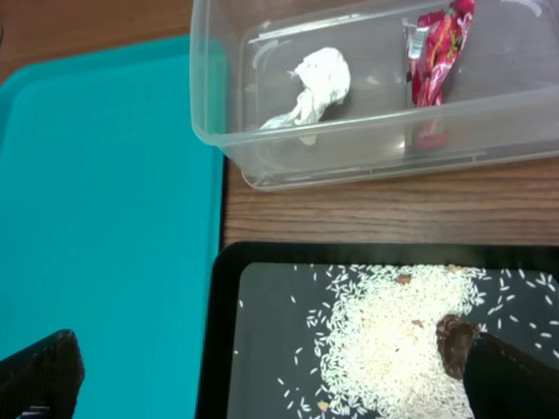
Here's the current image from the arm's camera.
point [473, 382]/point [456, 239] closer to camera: point [473, 382]
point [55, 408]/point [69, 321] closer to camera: point [55, 408]
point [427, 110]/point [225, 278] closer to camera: point [427, 110]
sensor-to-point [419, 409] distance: 29.1 centimetres
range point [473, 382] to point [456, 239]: 25.4 centimetres
